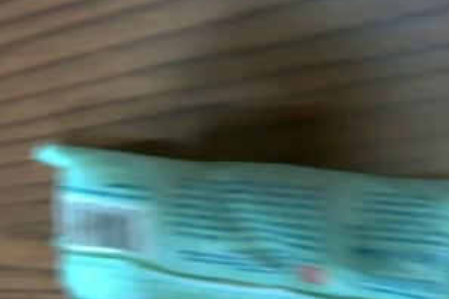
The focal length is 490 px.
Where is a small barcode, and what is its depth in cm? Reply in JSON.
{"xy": [102, 227], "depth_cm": 14.0}
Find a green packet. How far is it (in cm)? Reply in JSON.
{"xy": [245, 266], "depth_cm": 13.2}
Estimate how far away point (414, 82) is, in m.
0.132
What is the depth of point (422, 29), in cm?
12.9
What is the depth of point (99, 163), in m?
0.141
